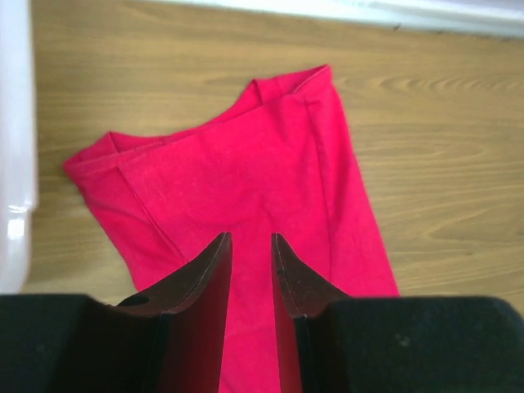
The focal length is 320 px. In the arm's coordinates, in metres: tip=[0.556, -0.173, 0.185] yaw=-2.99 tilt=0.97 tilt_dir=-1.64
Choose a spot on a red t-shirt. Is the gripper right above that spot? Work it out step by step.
Red t-shirt: at (270, 167)
Where the gripper would land: (207, 230)
Offset right in the image ≈ 0.059 m
Offset up in the image ≈ 0.061 m
Image right, in the arm's axes = (cos(yaw), sin(yaw)) = (cos(-2.99), sin(-2.99)) = (-0.989, -0.151)
Image up, in the arm's axes = (-sin(yaw), cos(yaw)) = (0.151, -0.989)
Move = offset right * image right + offset up * image up = 0.059 * (-0.989, -0.151) + 0.061 * (0.151, -0.989) = (-0.049, -0.069) m
New position = tip + move = (0.556, -0.173) + (-0.049, -0.069) = (0.507, -0.242) m
Distance to move = sqrt((-0.049)^2 + (-0.069)^2) = 0.085 m
Lined up (within 0.02 m)? 0.085 >= 0.02, so no
